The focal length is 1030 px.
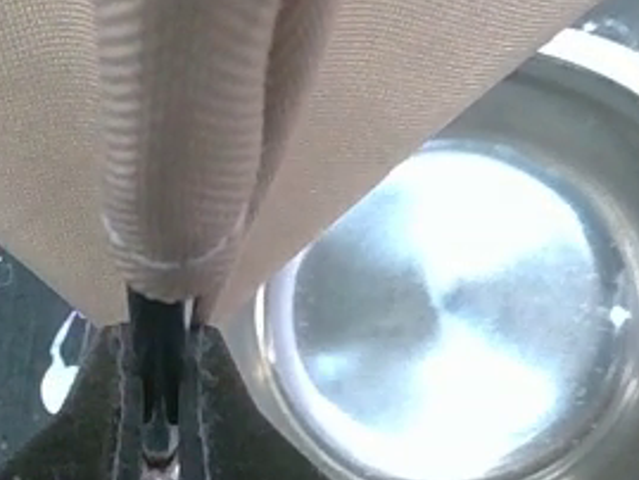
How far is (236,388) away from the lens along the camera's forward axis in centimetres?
11.5

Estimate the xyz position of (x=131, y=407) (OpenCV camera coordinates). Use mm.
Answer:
(-20, 18, 108)

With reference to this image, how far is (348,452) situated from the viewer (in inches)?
10.35

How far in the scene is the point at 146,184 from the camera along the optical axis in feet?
0.308

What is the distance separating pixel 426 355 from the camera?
26.1 cm

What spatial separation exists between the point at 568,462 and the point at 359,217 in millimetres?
79

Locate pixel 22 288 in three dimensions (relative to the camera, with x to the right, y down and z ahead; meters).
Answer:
(-0.078, 0.013, 0.262)

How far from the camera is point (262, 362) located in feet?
0.850

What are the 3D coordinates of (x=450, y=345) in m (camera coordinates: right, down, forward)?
(0.031, 0.026, 0.261)

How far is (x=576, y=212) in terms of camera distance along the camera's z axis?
25.7 centimetres

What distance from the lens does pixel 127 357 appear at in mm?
123

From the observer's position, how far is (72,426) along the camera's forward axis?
10.1cm

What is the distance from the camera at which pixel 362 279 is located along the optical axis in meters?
0.260
